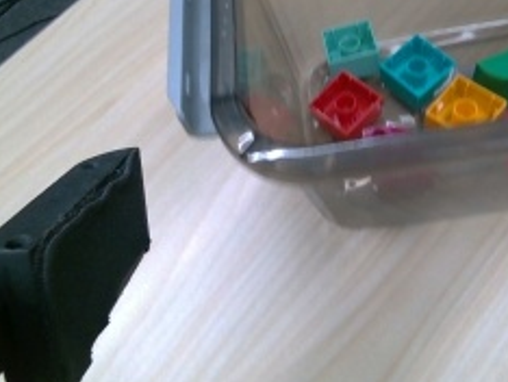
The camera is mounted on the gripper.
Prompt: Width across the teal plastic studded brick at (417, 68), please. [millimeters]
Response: 38 mm

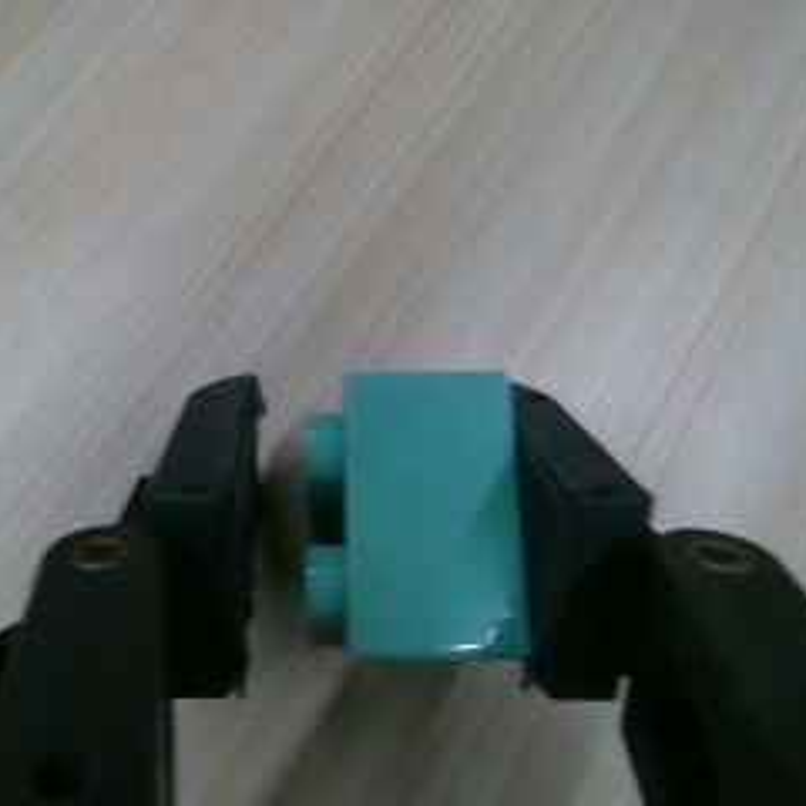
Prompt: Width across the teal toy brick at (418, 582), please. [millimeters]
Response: 19 mm

